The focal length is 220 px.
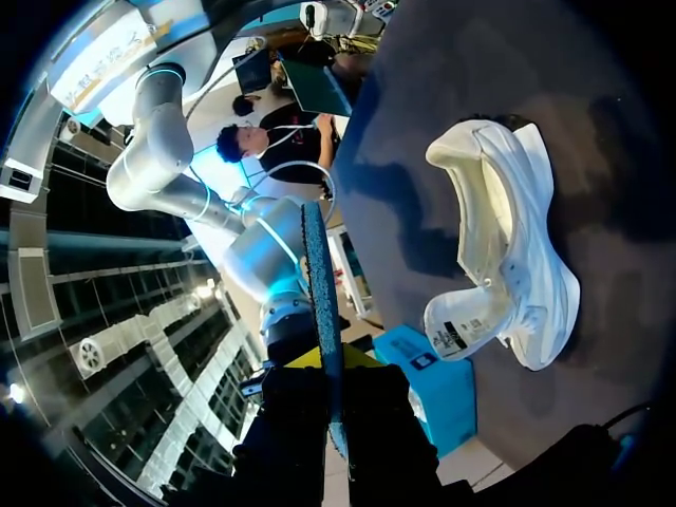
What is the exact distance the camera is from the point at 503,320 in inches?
5.46

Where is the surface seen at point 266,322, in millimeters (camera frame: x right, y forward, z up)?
(-93, 281, -86)

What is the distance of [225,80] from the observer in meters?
1.851

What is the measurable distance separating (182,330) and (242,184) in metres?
4.402

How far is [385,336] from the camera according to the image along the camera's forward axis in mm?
708

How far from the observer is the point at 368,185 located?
60.1 centimetres

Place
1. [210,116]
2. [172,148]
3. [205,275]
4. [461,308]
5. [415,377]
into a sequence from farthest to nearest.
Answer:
[205,275]
[210,116]
[415,377]
[172,148]
[461,308]

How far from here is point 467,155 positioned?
0.442 feet

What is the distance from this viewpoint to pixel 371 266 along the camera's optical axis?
0.872 metres

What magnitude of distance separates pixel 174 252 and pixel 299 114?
219.28 inches

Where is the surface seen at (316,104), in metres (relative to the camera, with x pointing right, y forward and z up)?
(-0.077, 0.711, 0.596)

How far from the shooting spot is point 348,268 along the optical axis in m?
1.820

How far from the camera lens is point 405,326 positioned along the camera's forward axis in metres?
0.715

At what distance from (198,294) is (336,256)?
5.188 metres

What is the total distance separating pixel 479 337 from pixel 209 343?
21.228 feet

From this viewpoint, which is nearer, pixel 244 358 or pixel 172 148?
pixel 172 148

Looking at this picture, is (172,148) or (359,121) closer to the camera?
(172,148)

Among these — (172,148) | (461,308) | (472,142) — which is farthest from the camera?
(172,148)

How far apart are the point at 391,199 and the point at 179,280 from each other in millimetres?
6099

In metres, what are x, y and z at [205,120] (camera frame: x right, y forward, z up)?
(-1.473, 1.842, 1.549)

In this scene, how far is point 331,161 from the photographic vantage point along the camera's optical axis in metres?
1.175

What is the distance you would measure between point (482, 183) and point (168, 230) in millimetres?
6539

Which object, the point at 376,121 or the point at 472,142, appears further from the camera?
the point at 376,121
